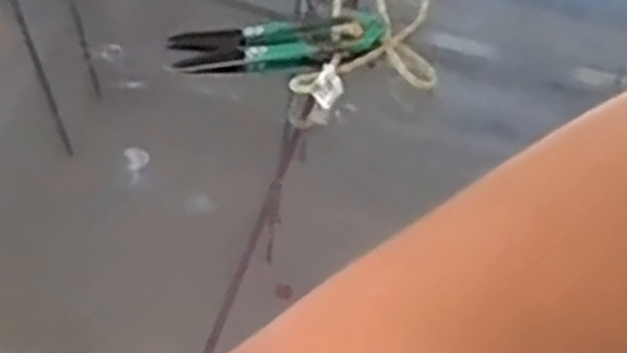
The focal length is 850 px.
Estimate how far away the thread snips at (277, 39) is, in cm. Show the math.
Opposite edges: (173, 59), (385, 35)
Physical span ≈ 10.5 cm
Span in pixels = √((385 − 173)² + (59 − 35)²) = 213 px
Distance from the camera = focal length × physical span / span in pixels = 850 × 10.5 / 213 = 41.9 cm
